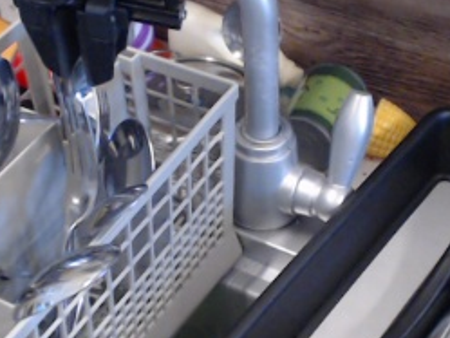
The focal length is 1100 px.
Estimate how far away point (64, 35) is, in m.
0.511
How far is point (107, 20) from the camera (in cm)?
47.2
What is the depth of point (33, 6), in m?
0.476
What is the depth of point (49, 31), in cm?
49.2
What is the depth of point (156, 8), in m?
0.473
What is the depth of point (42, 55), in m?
0.504
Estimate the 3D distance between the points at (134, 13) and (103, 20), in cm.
1.4
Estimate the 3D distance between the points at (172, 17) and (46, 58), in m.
0.070
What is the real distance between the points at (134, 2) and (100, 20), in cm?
1.7
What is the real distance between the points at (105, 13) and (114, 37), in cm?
1.5
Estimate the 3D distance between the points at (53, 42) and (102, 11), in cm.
4.1
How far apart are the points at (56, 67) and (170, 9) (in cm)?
7.1
